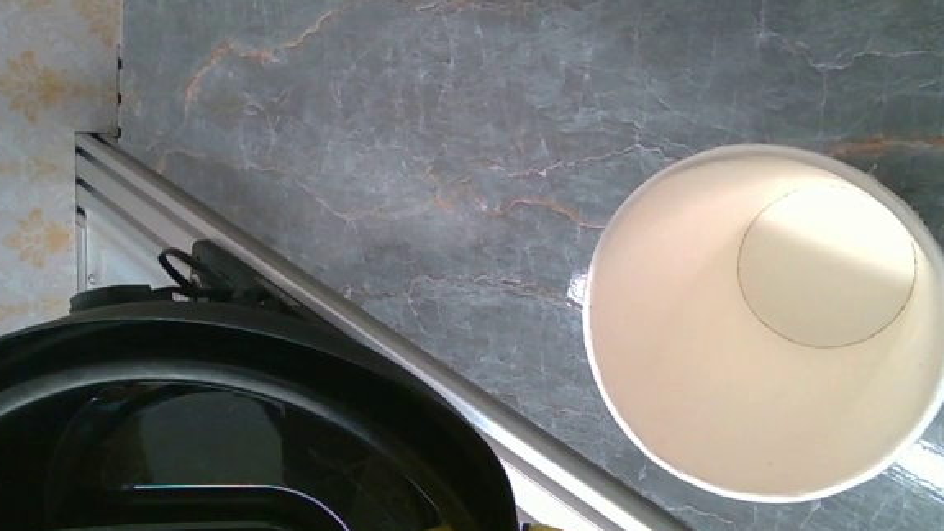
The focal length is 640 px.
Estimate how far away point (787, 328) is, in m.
0.249
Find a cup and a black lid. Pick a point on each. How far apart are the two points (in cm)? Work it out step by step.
Cup: at (771, 318), depth ≈ 25.2 cm
Black lid: at (222, 490), depth ≈ 10.2 cm
Gap across the image ≈ 15.2 cm
Depth gap = 25.2 - 10.2 = 15.0 cm
Straight-line distance = √(gap across the image² + depth gap²) = √(15.2² + 15.0²) = 21.4 cm
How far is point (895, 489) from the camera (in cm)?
24.3
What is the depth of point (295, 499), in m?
0.103
